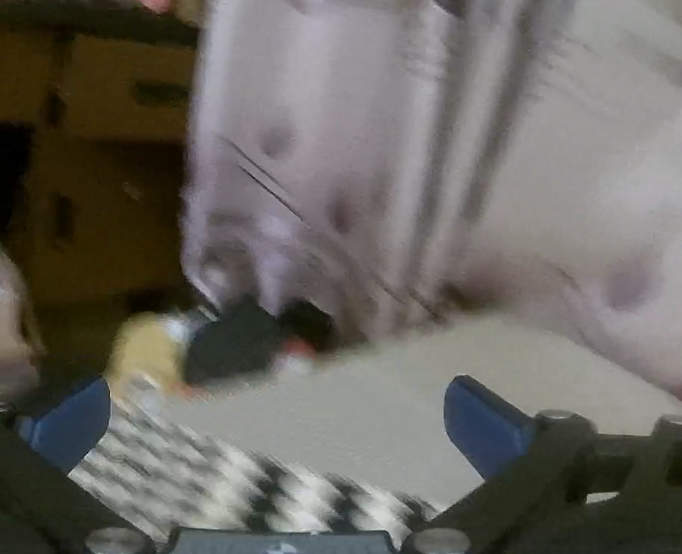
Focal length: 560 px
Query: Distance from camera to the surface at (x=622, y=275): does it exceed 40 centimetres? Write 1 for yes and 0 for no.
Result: 1
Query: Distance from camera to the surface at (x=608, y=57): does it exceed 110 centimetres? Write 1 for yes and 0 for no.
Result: 0
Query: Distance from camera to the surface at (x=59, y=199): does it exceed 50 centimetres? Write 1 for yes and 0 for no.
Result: 1
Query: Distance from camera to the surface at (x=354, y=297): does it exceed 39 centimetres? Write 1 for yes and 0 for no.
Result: 1
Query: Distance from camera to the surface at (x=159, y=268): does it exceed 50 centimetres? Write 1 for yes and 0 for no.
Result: 1
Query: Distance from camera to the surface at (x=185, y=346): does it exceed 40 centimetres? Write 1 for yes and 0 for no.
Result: 1
